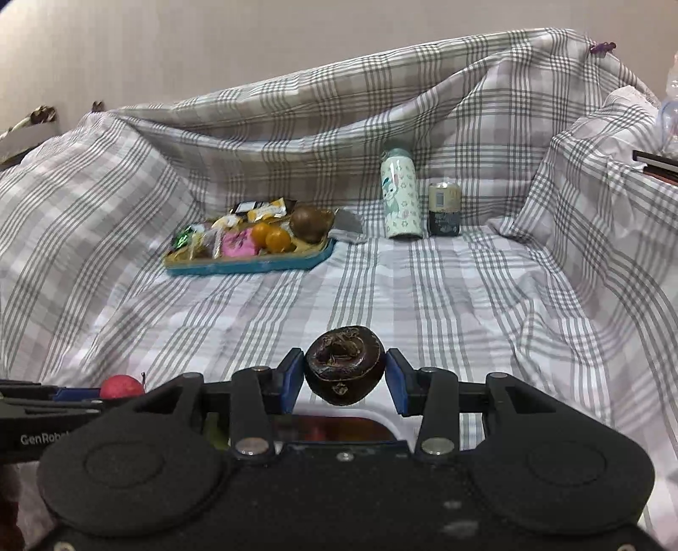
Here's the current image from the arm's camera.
**Question:** Is it pixel (286,195) or the checked cloth at pixel (424,297) that's closer to the camera?
**Answer:** The checked cloth at pixel (424,297)

**Question:** Between pixel (423,28) and pixel (154,73), which is further from where the shot was taken?
**Answer:** Pixel (154,73)

**Question:** Which of pixel (382,264) and pixel (132,101) is the camera farther from?
**Answer:** Pixel (132,101)

**Question:** Give me the range from the camera to pixel (557,98). Give it in centimeters.
**Answer:** 41.0cm

**Question:** i need the depth for pixel (556,236)
Give it in centimeters.
**Answer:** 40.8cm

